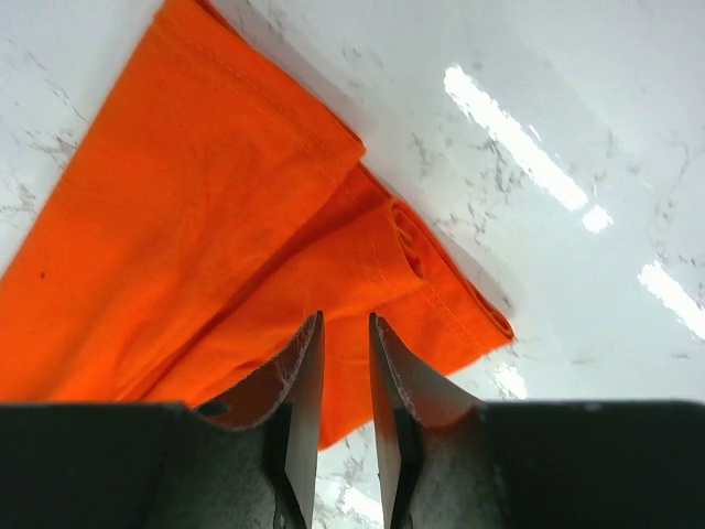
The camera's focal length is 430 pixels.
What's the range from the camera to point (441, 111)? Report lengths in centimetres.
I'd say 16.8 cm.
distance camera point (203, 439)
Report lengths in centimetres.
I'd estimate 4.3 cm.
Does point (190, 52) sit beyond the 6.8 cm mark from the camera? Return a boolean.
True
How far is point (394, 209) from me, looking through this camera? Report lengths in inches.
That's 7.1 in.
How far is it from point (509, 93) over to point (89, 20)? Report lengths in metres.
About 0.164 m.
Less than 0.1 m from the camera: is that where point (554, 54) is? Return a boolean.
False
